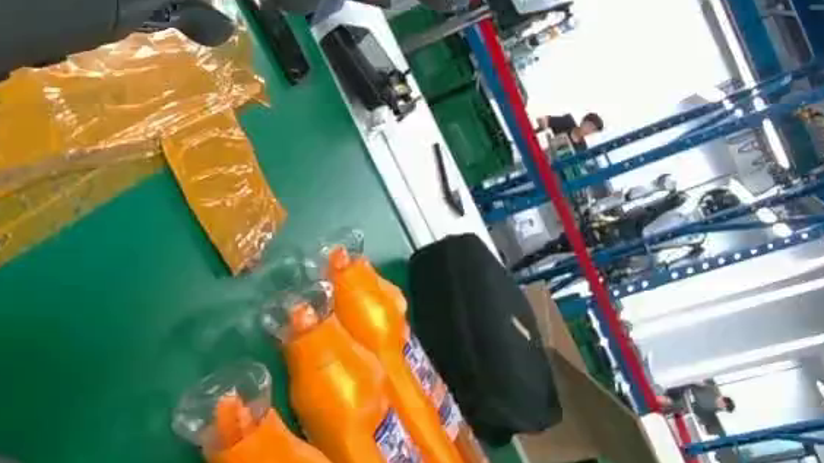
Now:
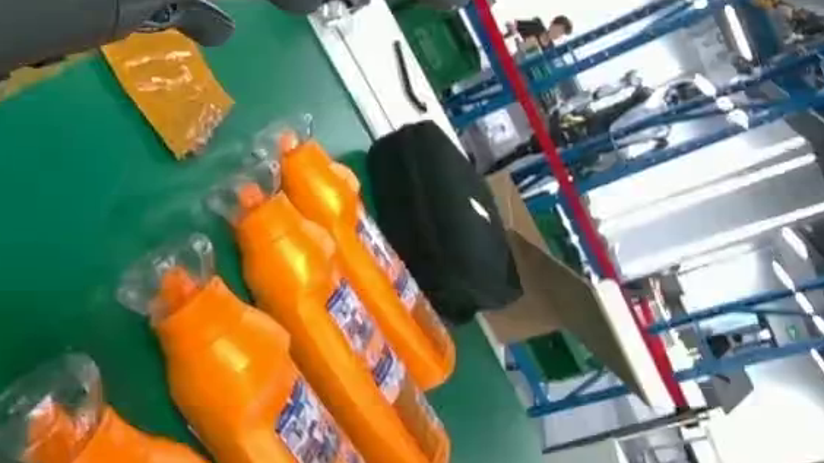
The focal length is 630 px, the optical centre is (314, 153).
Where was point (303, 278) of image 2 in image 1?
[351, 407]
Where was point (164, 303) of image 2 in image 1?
[218, 435]
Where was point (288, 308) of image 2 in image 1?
[336, 440]
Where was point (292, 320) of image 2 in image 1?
[340, 453]
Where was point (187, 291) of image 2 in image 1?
[243, 425]
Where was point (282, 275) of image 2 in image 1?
[331, 403]
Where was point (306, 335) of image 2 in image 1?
out of view
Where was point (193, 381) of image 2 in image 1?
out of view
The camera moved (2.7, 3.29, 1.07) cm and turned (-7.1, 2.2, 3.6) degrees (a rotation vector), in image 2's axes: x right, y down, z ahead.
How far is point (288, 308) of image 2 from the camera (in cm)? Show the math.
Match in image 1: (336, 440)
Lens distortion: small
Corrected for the turn = (336, 440) rotated by (7.1, -2.2, -3.6) degrees = (326, 349)
Shift in y = 349 − 308 = 41 px
Pixels from centre = 349 − 153 = 196 px
Depth = (focal length × move down − pixels from centre × move ahead) / shift = (630 × 3.29 − 196 × 1.07) / 41 = (2072.7 − 209.72) / 41 = 1862.98 / 41 = 45.4 cm
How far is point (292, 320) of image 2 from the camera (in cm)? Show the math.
Match in image 1: (340, 453)
Lens distortion: small
Corrected for the turn = (340, 453) rotated by (7.1, -2.2, -3.6) degrees = (331, 361)
Shift in y = 361 − 320 = 41 px
Pixels from centre = 361 − 153 = 208 px
Depth = (focal length × move down − pixels from centre × move ahead) / shift = (630 × 3.29 − 208 × 1.07) / 41 = (2072.7 − 222.56) / 41 = 1850.14 / 41 = 45.1 cm
